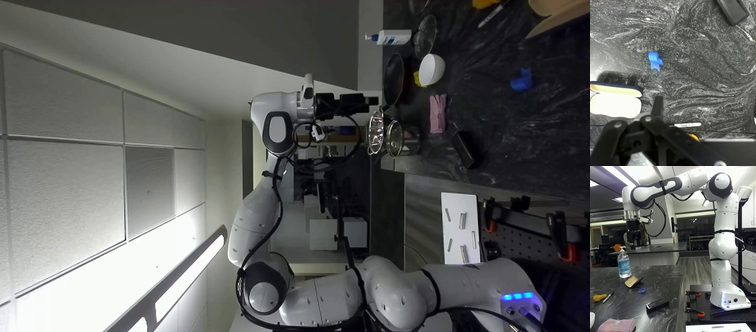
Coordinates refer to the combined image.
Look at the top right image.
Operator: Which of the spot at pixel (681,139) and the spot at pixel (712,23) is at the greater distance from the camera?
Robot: spot at pixel (712,23)
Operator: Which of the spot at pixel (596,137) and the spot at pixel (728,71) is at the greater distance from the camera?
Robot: spot at pixel (596,137)
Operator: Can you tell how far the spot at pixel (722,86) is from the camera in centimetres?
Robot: 50.8
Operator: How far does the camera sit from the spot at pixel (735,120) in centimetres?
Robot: 54.7
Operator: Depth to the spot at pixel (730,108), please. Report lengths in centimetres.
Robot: 53.3
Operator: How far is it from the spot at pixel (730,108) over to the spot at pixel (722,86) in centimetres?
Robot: 8.0
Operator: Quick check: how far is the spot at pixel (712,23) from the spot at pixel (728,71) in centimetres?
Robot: 14.5
